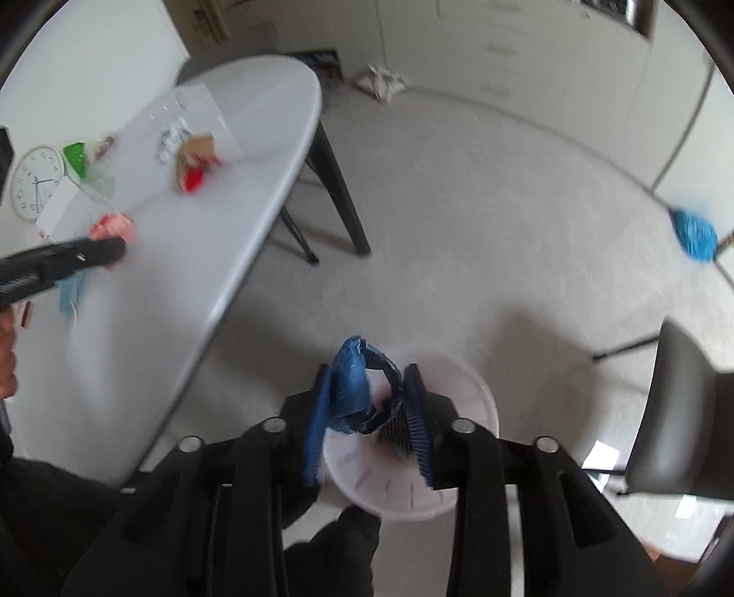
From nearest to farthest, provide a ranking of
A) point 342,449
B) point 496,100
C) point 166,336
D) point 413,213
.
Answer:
1. point 166,336
2. point 342,449
3. point 413,213
4. point 496,100

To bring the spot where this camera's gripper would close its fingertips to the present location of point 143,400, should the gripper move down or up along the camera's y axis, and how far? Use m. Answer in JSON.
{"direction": "down", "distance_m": 0.054}

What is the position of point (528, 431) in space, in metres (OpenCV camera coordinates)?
(0.538, 0.426, 0.757)

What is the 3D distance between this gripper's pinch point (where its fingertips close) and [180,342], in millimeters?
182

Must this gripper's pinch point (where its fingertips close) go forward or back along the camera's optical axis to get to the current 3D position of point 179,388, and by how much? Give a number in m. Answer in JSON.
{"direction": "forward", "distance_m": 0.067}

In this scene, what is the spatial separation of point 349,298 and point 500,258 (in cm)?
60.1

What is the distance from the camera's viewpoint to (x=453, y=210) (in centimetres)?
111.2

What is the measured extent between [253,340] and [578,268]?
1.353 metres

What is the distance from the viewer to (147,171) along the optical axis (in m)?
0.350

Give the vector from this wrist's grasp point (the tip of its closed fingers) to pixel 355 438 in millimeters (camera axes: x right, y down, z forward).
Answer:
(-22, 214, 354)

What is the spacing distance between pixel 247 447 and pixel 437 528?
37.94 inches

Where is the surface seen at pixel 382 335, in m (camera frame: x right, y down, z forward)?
(0.054, 0.108, 0.958)

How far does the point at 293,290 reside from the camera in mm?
1074

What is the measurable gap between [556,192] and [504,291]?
26.78 inches

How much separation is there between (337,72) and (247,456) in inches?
96.73

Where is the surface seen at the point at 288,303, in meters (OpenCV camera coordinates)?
(-0.298, 0.001, 1.054)

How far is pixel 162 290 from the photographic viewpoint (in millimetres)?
233

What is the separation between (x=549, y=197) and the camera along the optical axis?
3.541 feet

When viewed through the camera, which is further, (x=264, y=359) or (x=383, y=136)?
(x=383, y=136)

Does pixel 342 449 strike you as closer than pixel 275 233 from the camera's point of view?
Yes

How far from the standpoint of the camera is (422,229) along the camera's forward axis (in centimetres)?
109.6

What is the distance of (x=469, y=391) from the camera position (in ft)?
1.329

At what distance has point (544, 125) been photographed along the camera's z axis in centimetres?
122.9

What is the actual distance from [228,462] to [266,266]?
115.7 centimetres

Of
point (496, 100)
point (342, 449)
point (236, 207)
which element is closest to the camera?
point (236, 207)

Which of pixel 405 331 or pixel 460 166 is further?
pixel 460 166

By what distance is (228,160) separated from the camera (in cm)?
29.6
